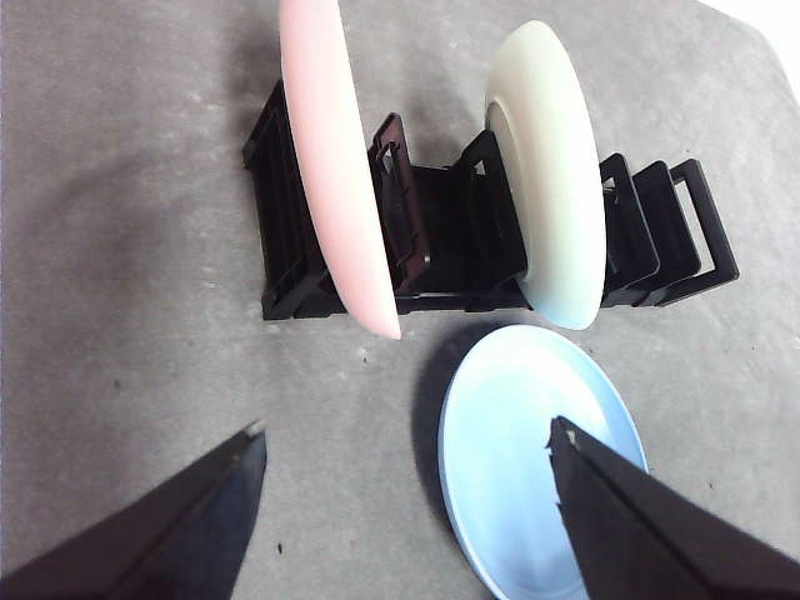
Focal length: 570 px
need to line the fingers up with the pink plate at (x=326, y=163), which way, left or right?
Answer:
Left.
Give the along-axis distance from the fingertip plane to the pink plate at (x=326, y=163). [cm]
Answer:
12.3 cm.
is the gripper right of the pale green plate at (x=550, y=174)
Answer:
Nope.
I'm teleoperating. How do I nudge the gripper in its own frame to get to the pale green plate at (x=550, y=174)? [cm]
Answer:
7.4 cm right, 2.8 cm up, 20.2 cm forward.
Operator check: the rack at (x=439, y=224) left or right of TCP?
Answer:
Right.
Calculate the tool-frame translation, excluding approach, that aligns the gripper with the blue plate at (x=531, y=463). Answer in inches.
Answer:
3.4 in right, 7.2 in down.
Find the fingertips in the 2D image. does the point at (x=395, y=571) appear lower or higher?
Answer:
Lower.
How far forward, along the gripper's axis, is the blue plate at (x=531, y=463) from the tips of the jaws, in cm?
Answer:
24.0 cm.
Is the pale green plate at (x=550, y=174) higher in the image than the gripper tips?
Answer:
Yep.
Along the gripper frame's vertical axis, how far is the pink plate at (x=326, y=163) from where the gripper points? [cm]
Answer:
4.3 cm up.
